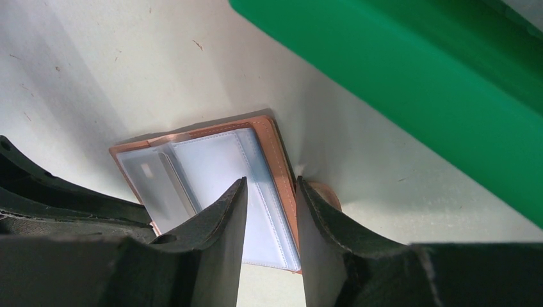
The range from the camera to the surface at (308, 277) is 101 mm.
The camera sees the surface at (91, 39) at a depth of 178 mm.
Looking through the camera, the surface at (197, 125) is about 170 mm away.
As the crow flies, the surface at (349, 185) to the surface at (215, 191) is 86 mm.
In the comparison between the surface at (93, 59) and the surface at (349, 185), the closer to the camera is the surface at (349, 185).
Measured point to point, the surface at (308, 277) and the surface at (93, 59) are 194 mm apart.
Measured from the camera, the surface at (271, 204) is 161 mm away.
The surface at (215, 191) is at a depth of 179 mm.
